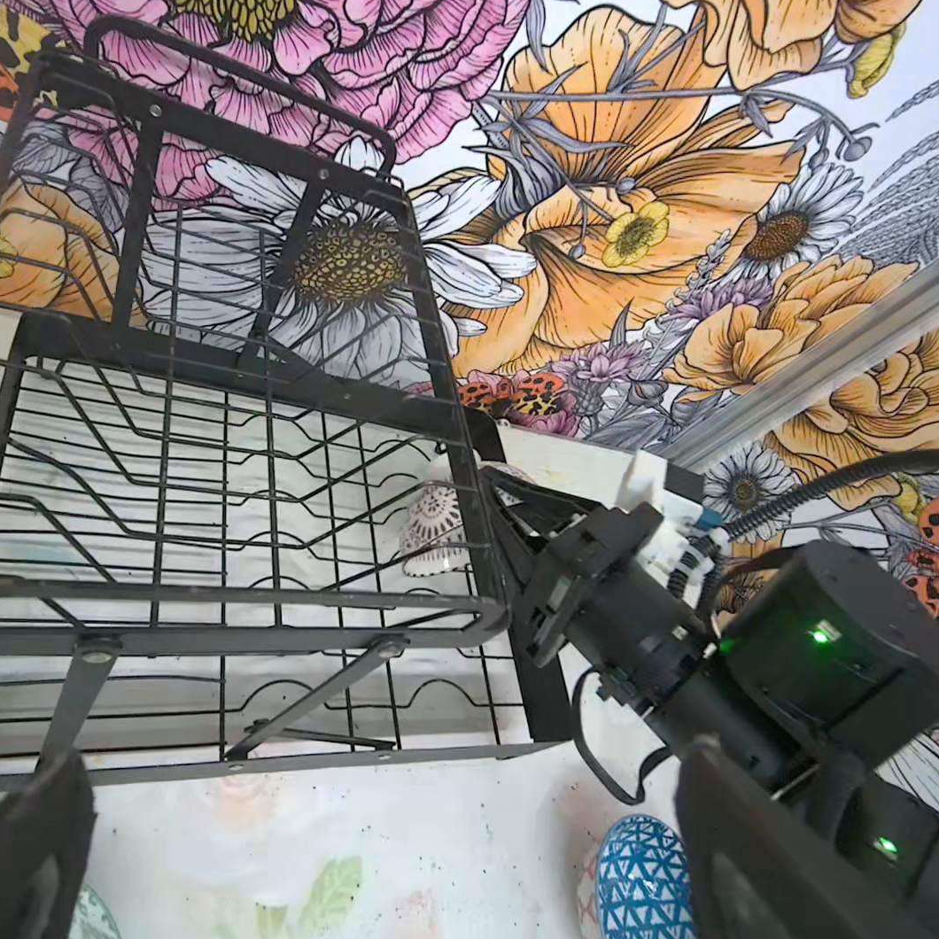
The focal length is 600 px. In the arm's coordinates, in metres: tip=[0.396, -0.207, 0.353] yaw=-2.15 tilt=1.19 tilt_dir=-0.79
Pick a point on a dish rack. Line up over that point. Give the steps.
Dish rack: pixel (223, 555)
Going straight down, the gripper lands at: (114, 902)
Gap right in the picture ~ 0.028 m
Gap up in the picture ~ 0.196 m
Picture right, in the arm's axes = (cos(yaw), sin(yaw)) = (cos(-2.15), sin(-2.15)) = (-0.547, -0.837)
Picture up, in the arm's axes = (-sin(yaw), cos(yaw)) = (0.837, -0.547)
Move = gap right * picture right + gap up * picture up = 0.028 * (-0.547, -0.837) + 0.196 * (0.837, -0.547) = (0.149, -0.131) m
Target = tip + move = (0.396, -0.207) + (0.149, -0.131) = (0.545, -0.338) m
Length of the move = sqrt(0.149**2 + (-0.131)**2) = 0.198 m
Lined up already (within 0.02 m)? 0.198 >= 0.02, so no
